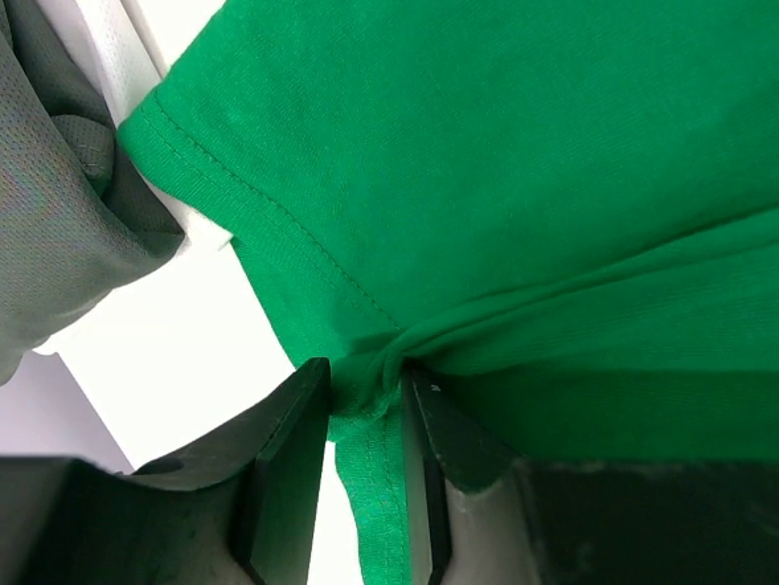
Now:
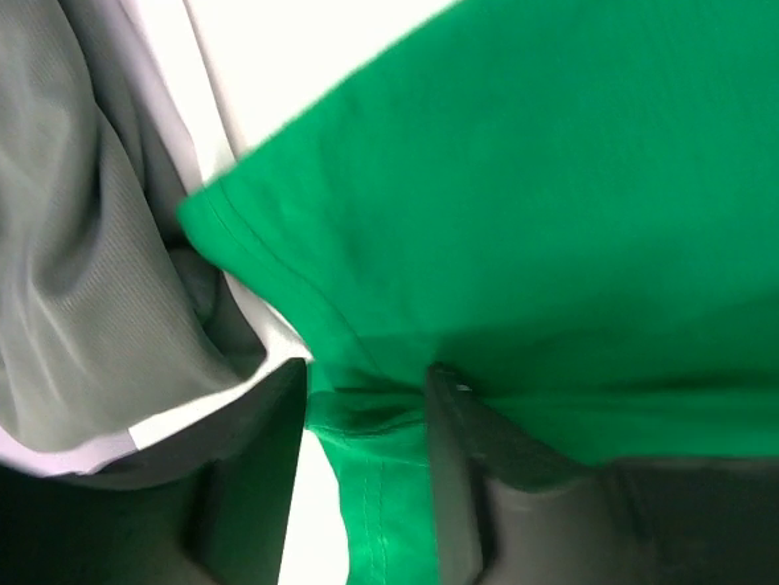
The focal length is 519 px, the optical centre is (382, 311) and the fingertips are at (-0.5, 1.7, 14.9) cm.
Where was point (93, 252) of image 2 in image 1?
out of view
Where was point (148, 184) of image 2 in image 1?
[17, 41]
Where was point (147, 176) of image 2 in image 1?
[14, 30]
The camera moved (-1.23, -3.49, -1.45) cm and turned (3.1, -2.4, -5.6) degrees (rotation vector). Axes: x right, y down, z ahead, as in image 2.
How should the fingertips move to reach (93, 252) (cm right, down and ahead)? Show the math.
Match in image 1: out of view, so can't triangulate
Depth by eye ≈ 14.3 cm
Right of the camera ≈ -8.1 cm
Down from the camera ≈ -1.7 cm
Offset = (right, down, depth) - fingertips = (-8.1, -1.7, 14.3) - (-0.5, 1.7, 14.9) = (-7.6, -3.4, -0.6) cm
Would the fingertips close on that exact spot? no
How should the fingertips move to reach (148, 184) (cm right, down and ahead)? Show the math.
Match in image 1: (17, 41)
Lens distortion: small
With the camera's turn undone = (17, 41) rotated by (-3.1, 2.4, 5.6) degrees = (83, 51)
Shift in y = 51 - 184 = -133 px
Pixels from centre = 51 - 311 = -260 px
Depth = (focal length · move down - pixels from centre · move ahead) / shift = (519 · (-3.49) - (-260) · (-1.45)) / (-133) = (-1811.31 - 377) / (-133) = -2188.31 / (-133) = 16.5 cm
Right of the camera = (x - centre x) · depth / focal length = (148 - 382) · 16.5 / 519 = -7.4 cm
Down from the camera = (y - centre y) · depth / focal length = (184 - 311) · 16.5 / 519 = -4.0 cm
Offset = (right, down, depth) - fingertips = (-7.4, -4.0, 16.5) - (-0.5, 1.7, 14.9) = (-6.9, -5.7, 1.6) cm
Would the fingertips close on that exact spot? no
